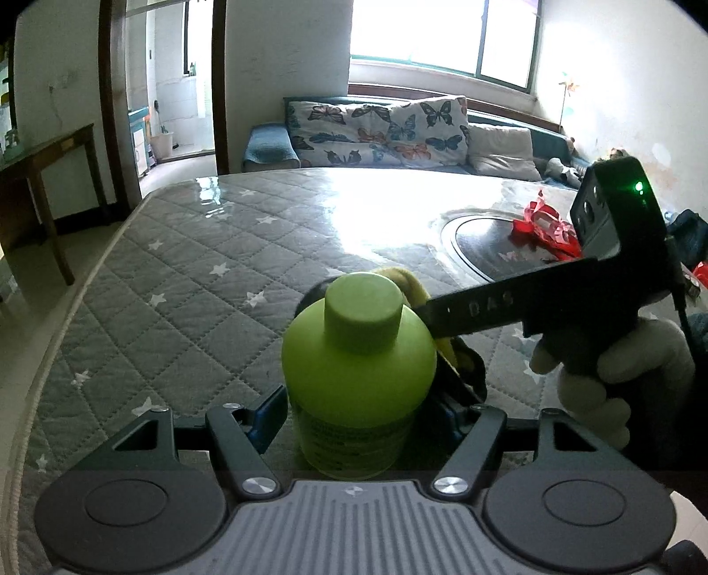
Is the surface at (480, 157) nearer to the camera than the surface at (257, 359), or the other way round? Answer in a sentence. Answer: Pretty sure it's the surface at (257, 359).
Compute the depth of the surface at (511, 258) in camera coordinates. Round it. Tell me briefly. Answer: About 0.4 m.
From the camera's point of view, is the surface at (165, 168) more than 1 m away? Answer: yes
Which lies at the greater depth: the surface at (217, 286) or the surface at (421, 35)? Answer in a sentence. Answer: I think the surface at (421, 35).
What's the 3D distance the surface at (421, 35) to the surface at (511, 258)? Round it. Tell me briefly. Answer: About 2.9 m apart.
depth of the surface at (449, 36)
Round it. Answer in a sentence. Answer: That's 2.1 m.
